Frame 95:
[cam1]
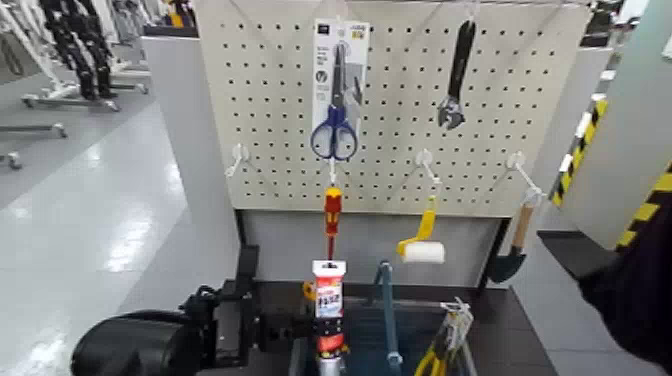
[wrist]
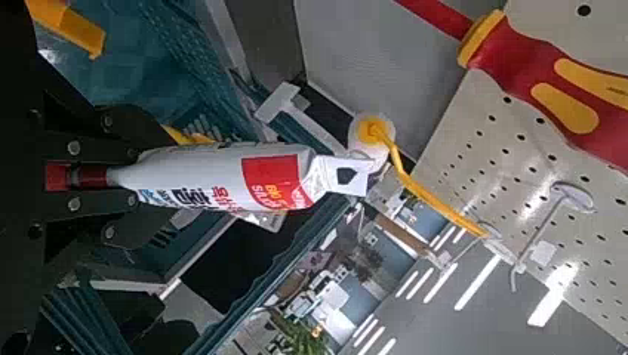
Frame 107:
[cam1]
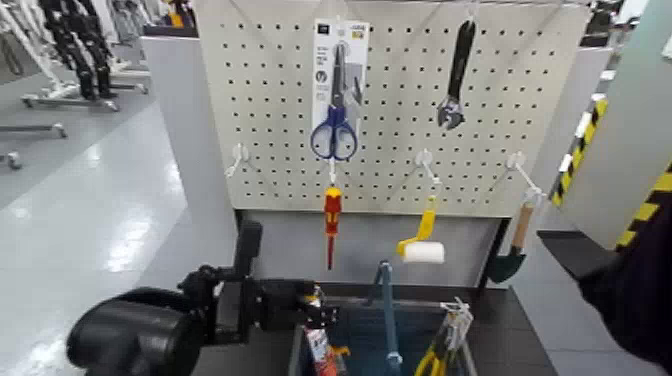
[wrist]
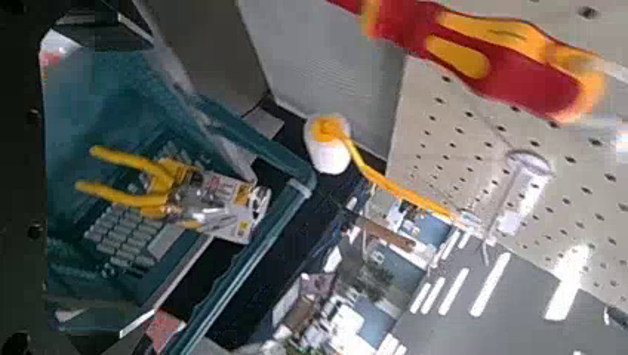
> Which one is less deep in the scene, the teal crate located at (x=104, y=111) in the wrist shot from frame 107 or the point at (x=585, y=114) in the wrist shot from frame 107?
point at (x=585, y=114) in the wrist shot from frame 107
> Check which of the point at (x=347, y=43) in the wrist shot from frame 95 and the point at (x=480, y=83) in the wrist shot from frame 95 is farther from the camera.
point at (x=347, y=43) in the wrist shot from frame 95
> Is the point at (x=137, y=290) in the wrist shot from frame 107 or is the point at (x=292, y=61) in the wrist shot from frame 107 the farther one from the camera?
point at (x=292, y=61) in the wrist shot from frame 107
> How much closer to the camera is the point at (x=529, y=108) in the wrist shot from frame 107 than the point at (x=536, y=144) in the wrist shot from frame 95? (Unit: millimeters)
140
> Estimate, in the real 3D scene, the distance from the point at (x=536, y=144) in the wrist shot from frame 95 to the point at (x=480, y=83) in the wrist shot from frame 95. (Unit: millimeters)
71
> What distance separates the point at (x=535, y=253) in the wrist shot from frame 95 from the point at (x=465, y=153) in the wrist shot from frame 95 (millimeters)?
178
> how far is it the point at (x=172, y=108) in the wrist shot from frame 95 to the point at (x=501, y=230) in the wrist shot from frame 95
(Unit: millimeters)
452
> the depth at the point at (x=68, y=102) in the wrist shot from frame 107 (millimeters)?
318
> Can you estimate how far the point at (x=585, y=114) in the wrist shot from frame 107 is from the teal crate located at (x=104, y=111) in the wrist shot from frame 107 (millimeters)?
441
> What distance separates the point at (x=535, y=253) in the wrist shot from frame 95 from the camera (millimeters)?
407
